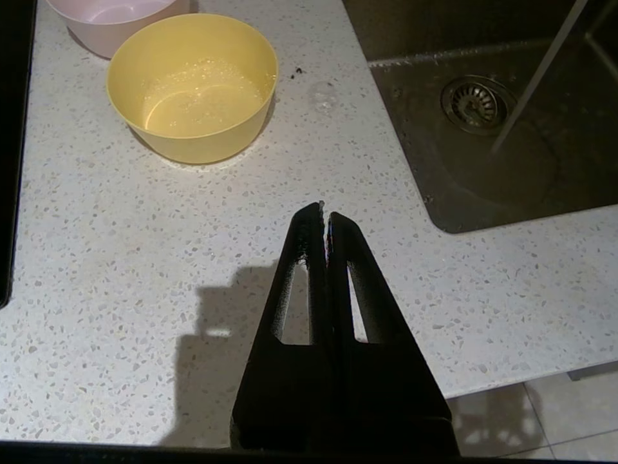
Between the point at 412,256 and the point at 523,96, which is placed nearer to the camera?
the point at 412,256

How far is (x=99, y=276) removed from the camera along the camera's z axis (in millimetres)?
265

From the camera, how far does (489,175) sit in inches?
23.31

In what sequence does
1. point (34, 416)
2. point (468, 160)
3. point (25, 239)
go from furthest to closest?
point (468, 160) > point (25, 239) > point (34, 416)

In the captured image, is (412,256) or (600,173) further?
(600,173)

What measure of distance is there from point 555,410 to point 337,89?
101.4 centimetres

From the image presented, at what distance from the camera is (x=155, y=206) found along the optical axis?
290mm

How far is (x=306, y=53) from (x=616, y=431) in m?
1.114

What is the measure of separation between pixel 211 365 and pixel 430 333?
137 millimetres

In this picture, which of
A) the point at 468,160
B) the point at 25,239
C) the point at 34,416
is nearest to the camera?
the point at 34,416

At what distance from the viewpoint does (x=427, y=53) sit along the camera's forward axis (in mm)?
677

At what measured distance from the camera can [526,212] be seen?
0.569 metres

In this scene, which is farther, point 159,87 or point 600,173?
point 600,173

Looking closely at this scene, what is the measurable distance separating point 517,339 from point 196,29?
316 millimetres

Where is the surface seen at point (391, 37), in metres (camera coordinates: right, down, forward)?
(0.122, -0.292, 0.639)

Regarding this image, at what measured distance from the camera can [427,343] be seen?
26.4 centimetres

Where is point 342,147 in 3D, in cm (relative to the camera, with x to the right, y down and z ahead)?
(2.4, -6.4, 32.6)

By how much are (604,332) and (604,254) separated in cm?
5.7

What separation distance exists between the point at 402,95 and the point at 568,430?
86.8 centimetres

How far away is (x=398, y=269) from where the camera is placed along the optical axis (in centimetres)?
28.3

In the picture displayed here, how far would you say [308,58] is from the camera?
1.210ft

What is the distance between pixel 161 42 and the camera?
0.315m

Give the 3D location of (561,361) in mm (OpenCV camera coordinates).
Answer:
(155, 80, 265)
